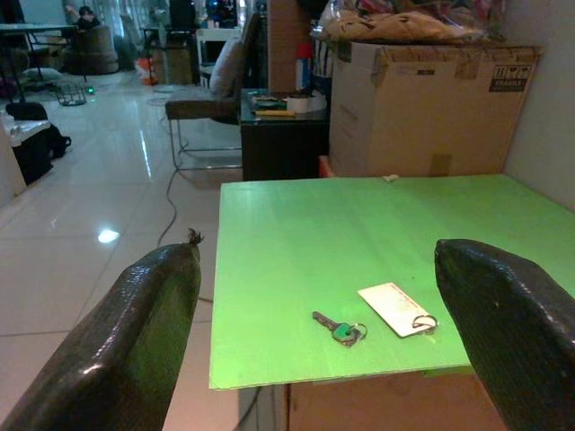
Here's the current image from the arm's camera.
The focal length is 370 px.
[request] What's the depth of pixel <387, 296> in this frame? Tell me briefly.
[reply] Pixel <387, 296> sits 16.9 in from the camera.
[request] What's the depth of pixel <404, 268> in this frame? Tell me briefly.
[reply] Pixel <404, 268> sits 19.0 in from the camera.
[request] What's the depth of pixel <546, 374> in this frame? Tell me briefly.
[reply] Pixel <546, 374> sits 2.5 in from the camera.
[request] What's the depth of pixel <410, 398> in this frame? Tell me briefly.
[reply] Pixel <410, 398> sits 18.9 in from the camera.
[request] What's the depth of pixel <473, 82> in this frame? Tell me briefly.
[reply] Pixel <473, 82> sits 27.8 in from the camera.
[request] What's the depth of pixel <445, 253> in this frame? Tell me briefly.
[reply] Pixel <445, 253> sits 3.8 in from the camera.
